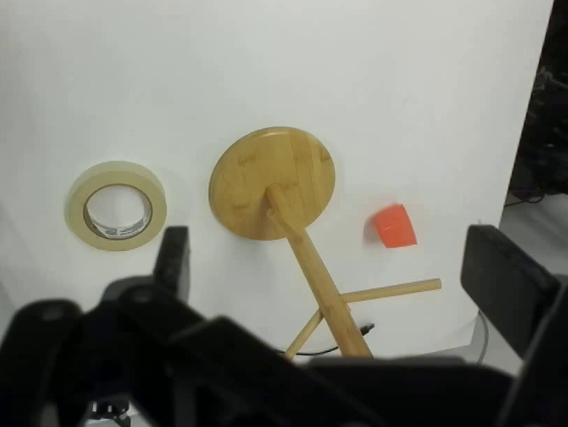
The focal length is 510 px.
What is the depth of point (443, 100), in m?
0.639
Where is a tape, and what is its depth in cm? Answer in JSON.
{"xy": [110, 173], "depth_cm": 59.5}
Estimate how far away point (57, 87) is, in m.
0.543
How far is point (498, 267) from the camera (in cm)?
13.9
